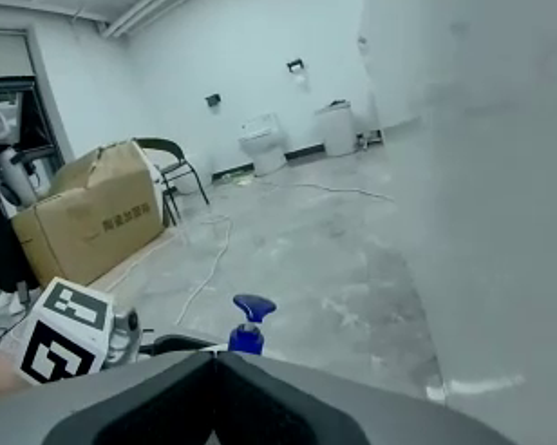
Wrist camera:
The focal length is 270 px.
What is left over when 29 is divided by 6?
Dividing 29 by 6 leaves a remainder of 5.

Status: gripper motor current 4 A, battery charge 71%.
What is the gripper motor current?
4 A

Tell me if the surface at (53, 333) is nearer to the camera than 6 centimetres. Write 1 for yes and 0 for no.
0

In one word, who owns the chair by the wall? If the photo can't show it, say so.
Unknown

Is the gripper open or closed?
It looks closed

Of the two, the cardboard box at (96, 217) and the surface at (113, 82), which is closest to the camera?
the cardboard box at (96, 217)

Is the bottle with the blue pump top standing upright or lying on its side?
Standing upright

